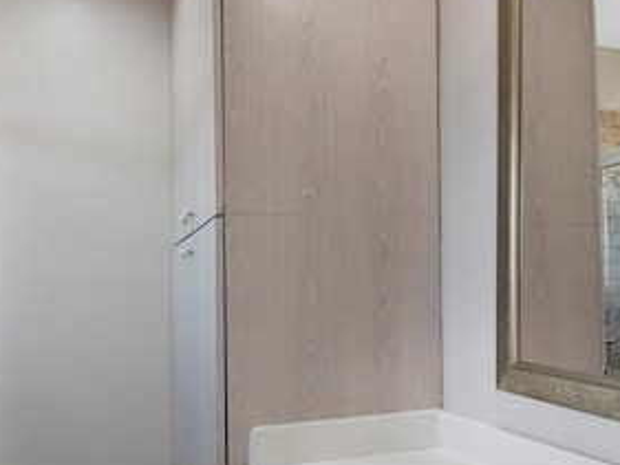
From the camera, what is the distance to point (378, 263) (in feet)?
4.73

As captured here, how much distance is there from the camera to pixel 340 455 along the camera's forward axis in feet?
4.35

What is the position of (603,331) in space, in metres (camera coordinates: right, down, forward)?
(0.56, 0.20, 1.08)

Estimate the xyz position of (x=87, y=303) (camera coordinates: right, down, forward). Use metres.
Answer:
(-0.83, 0.27, 1.93)

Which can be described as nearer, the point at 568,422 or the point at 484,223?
the point at 568,422

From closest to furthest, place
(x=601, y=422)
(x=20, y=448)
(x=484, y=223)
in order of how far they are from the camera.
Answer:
(x=601, y=422)
(x=484, y=223)
(x=20, y=448)

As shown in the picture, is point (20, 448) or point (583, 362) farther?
point (20, 448)

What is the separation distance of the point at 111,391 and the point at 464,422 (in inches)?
49.7

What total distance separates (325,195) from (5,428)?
1395 millimetres

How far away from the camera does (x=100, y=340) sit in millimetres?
1927

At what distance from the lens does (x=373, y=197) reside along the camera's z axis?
146cm

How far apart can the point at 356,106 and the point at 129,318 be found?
3.75ft

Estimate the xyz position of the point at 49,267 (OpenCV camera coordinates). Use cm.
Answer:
(-95, 13, 189)

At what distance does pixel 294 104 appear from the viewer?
1409 mm

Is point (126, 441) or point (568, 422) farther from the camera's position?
point (126, 441)

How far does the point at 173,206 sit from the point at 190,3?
0.69 metres

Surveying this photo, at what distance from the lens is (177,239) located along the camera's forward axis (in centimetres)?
188

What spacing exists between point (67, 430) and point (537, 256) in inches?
64.4

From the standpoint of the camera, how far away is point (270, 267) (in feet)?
4.39

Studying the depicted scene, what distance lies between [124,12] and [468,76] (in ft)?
4.44

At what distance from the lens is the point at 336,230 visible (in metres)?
1.41

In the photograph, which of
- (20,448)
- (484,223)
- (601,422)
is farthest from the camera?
(20,448)

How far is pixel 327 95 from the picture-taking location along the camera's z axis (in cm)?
145
